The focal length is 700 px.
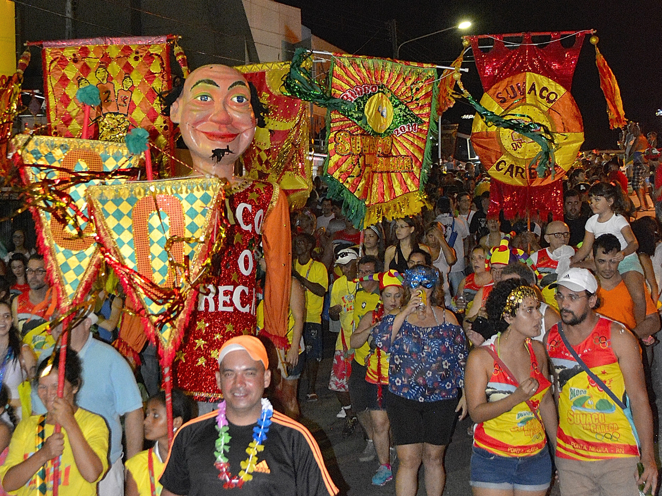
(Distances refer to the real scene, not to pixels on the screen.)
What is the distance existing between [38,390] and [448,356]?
2.65 metres

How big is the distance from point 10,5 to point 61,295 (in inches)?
406

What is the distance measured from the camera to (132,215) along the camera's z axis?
3031mm

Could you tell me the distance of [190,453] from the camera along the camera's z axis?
2650 mm

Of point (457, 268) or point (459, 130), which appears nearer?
point (457, 268)

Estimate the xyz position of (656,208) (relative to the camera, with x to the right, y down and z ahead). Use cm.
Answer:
(407, -50, 873)

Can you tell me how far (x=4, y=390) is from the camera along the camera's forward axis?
13.1 feet

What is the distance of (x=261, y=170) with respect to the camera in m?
7.66

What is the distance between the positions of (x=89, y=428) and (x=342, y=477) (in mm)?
2895

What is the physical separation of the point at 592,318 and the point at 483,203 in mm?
7421

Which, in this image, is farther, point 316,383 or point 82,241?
point 316,383

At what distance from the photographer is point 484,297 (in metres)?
5.69

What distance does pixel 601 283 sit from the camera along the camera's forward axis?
17.9ft

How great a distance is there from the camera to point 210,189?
3.02 m

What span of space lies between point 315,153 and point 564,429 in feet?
51.1

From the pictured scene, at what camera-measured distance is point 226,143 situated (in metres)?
3.84

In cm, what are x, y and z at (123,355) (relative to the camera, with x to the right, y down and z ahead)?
(-140, 73, 471)

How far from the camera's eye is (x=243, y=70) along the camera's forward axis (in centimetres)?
772

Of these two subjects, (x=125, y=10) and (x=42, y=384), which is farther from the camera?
(x=125, y=10)

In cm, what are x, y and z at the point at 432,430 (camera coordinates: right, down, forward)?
(69, 124, 473)

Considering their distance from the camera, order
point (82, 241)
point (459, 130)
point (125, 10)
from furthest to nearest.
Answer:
point (459, 130) → point (125, 10) → point (82, 241)

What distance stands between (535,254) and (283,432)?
448 cm

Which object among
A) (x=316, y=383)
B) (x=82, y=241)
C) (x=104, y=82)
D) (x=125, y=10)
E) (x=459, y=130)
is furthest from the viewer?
(x=459, y=130)
